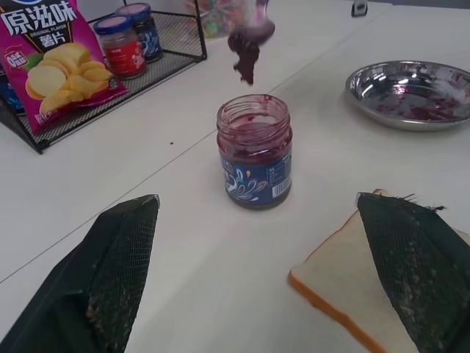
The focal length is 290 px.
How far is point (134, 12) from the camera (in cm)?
48.2
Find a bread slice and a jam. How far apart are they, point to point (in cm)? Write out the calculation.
Bread slice: pixel (338, 279), depth ≈ 19.4 cm
Jam: pixel (253, 123), depth ≈ 22.2 cm
Difference across the image ≈ 12.3 cm
Depth difference = 22.2 - 19.4 = 2.8 cm
Straight-line distance = √(difference across the image² + depth difference²) = √(12.3² + 2.8²) = 12.6 cm
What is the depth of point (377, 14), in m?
0.583
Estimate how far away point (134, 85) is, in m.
0.466
